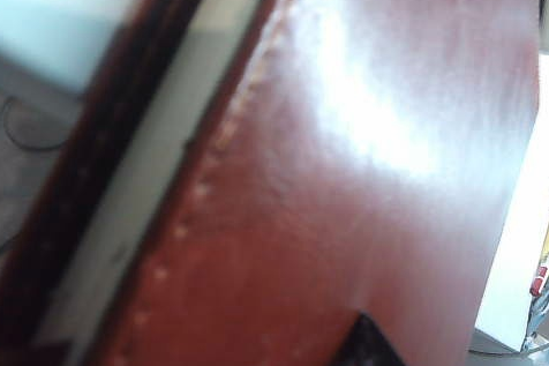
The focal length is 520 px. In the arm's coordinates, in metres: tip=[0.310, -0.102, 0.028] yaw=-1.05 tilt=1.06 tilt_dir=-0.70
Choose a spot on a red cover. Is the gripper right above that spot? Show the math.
Red cover: at (374, 110)
Where the gripper would land: (238, 332)
Offset right in the image: about 0.007 m
Offset up in the image: about 0.042 m
Image right, in the arm's axes = (cos(yaw), sin(yaw)) = (cos(-1.05), sin(-1.05)) = (0.498, -0.867)
Image up, in the arm's axes = (-sin(yaw), cos(yaw)) = (0.867, 0.498)
Move = offset right * image right + offset up * image up = 0.007 * (0.498, -0.867) + 0.042 * (0.867, 0.498) = (0.040, 0.015) m
Goal = tip + move = (0.310, -0.102) + (0.040, 0.015) = (0.350, -0.087) m
Length of the move = sqrt(0.040^2 + 0.015^2) = 0.043 m
Lined up (within 0.02 m)? 0.043 >= 0.02, so no
